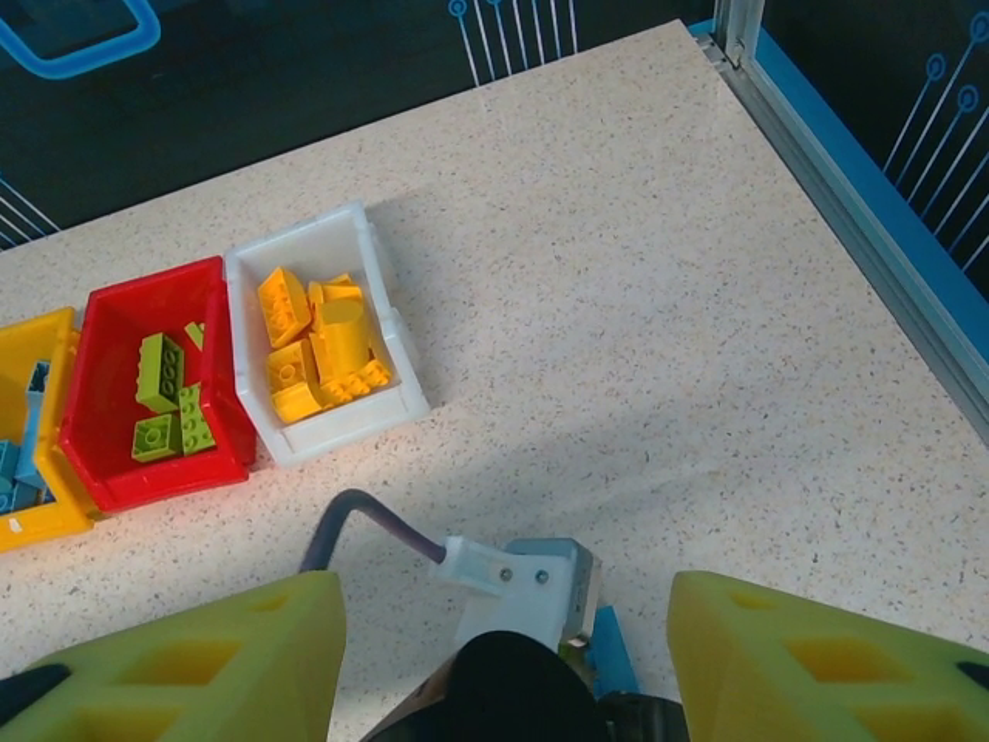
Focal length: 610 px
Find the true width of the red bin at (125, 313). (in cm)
~12.5cm

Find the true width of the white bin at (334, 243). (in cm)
~12.1cm

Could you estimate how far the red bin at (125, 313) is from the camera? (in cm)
~51.3cm

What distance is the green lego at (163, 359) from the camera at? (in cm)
~51.7cm

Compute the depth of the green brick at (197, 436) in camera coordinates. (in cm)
~47.9cm

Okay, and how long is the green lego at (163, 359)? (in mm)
~71mm

